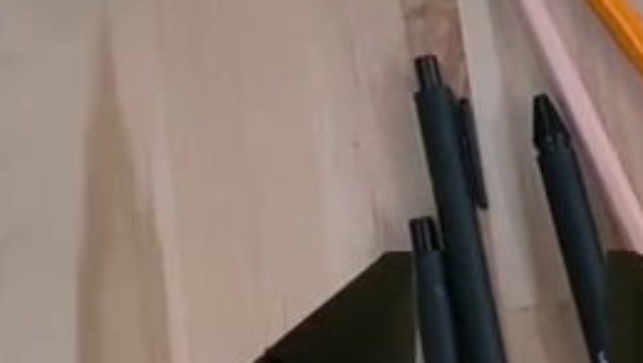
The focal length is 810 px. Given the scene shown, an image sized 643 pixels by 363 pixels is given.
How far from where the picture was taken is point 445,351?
8.10 inches

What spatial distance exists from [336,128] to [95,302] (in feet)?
0.28

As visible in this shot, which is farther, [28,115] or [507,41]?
[28,115]

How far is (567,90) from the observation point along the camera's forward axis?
7.98 inches

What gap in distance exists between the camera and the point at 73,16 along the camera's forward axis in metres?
0.25

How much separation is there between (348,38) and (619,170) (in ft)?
0.27

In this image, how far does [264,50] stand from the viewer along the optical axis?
0.767 ft

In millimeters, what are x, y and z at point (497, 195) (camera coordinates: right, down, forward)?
(47, 4, 210)

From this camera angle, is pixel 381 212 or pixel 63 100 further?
pixel 63 100

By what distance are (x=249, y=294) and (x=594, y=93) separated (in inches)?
4.29

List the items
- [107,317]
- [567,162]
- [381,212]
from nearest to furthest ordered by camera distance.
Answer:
[567,162]
[381,212]
[107,317]

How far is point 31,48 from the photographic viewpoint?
0.26m

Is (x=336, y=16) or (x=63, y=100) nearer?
(x=336, y=16)

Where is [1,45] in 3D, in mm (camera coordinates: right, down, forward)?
(-96, -42, 261)

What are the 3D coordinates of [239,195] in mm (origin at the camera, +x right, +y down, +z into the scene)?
(-22, 4, 234)

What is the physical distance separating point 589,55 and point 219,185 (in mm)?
109

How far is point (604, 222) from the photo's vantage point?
0.20 m

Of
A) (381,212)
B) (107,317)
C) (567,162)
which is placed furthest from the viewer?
(107,317)

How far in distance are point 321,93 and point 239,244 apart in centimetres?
4.8

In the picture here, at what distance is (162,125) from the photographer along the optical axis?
0.24 meters

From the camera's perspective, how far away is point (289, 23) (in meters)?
0.23

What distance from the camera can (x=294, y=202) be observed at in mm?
228

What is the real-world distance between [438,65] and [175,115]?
0.08 metres
